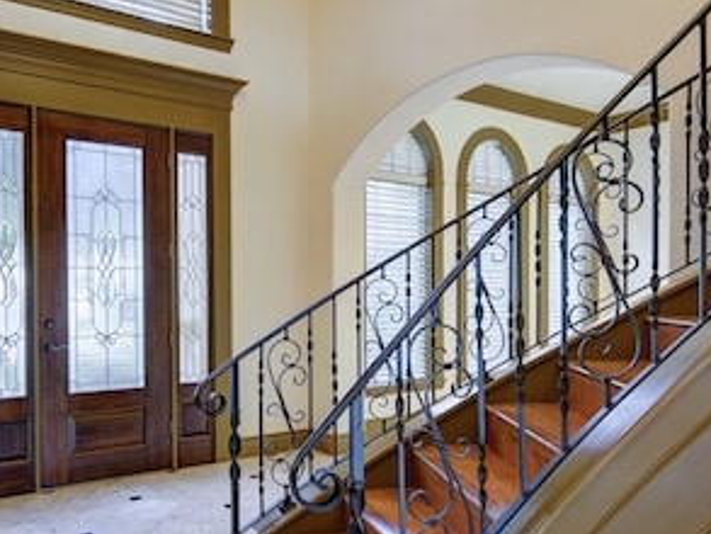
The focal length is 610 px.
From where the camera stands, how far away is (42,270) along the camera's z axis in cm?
376

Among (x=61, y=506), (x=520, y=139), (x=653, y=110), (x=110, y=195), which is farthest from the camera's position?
(x=520, y=139)

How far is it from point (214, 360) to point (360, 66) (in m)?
2.50

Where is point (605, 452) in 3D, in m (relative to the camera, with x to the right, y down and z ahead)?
(0.65, 0.51, 1.80)

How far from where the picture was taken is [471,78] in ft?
14.0

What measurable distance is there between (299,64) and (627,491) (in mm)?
4374

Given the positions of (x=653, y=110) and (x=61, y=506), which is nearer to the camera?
(x=653, y=110)

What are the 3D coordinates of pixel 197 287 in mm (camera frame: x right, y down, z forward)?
(-1240, 161, 4554)

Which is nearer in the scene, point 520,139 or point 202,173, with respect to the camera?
point 202,173

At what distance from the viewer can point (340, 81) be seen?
16.4 ft

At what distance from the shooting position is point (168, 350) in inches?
172

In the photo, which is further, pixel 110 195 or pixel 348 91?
pixel 348 91

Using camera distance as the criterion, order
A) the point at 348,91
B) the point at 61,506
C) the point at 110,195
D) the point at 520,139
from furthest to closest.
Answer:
the point at 520,139
the point at 348,91
the point at 110,195
the point at 61,506

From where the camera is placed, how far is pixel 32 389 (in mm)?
3690

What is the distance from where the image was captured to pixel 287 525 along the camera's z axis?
2782 millimetres

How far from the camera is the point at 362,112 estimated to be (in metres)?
4.78

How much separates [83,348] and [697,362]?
11.5 ft

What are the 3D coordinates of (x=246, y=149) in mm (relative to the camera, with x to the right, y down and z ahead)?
(-920, -941, 4899)

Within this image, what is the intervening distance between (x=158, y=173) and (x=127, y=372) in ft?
4.89

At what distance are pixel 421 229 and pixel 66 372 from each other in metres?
3.93

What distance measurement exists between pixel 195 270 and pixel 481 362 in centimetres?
308

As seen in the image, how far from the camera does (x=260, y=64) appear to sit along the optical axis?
5.04 m

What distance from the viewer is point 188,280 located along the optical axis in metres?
4.51
